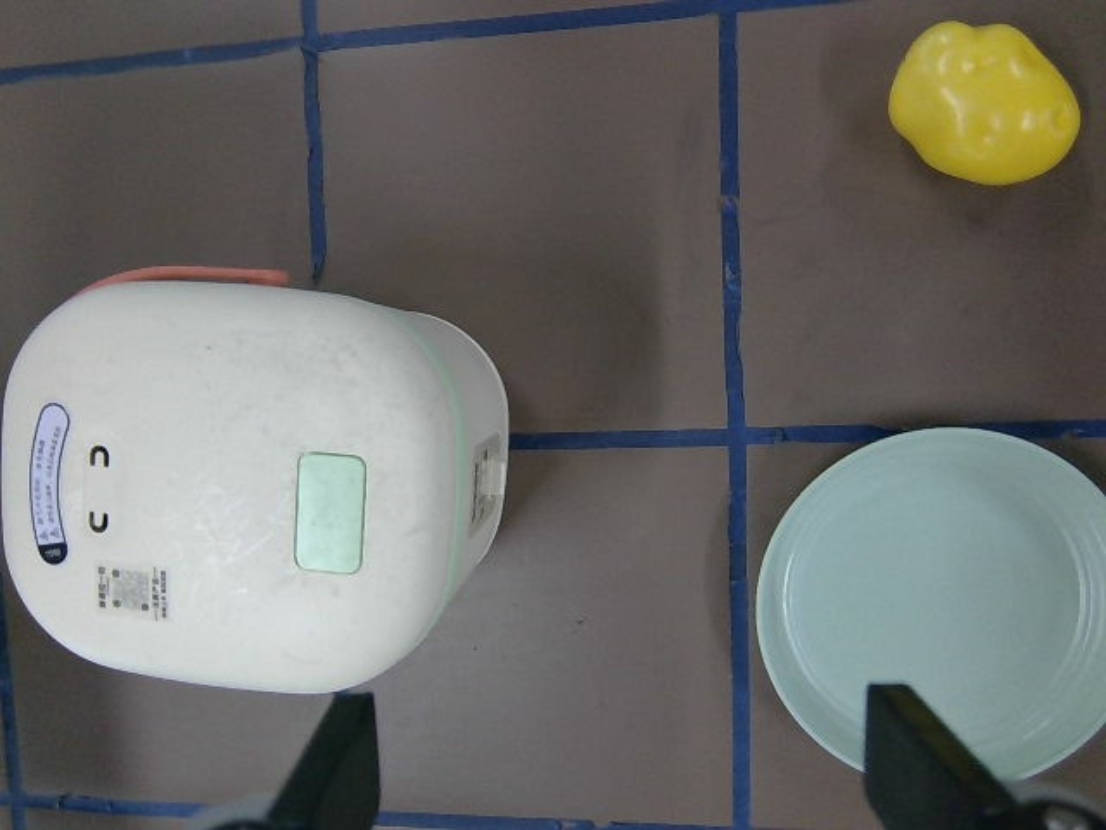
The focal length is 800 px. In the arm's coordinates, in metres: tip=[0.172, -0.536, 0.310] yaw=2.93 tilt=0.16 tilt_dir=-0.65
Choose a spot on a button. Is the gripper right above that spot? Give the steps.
Button: at (332, 479)
Going straight down, the gripper lands at: (657, 499)
Gap right in the picture ≈ -0.115 m
Gap up in the picture ≈ 0.032 m
Picture right, in the arm's axes = (cos(yaw), sin(yaw)) = (cos(2.93), sin(2.93)) = (-0.978, 0.210)
Picture up, in the arm's axes = (-sin(yaw), cos(yaw)) = (-0.210, -0.978)
Move = gap right · picture right + gap up · picture up = -0.115 · (-0.978, 0.210) + 0.032 · (-0.210, -0.978) = (0.106, -0.055) m
Target = tip + move = (0.172, -0.536) + (0.106, -0.055) = (0.278, -0.591) m
Distance to move = √(0.106² + (-0.055)²) = 0.119 m
Lined up (within 0.02 m)? 0.119 ≥ 0.02, so no
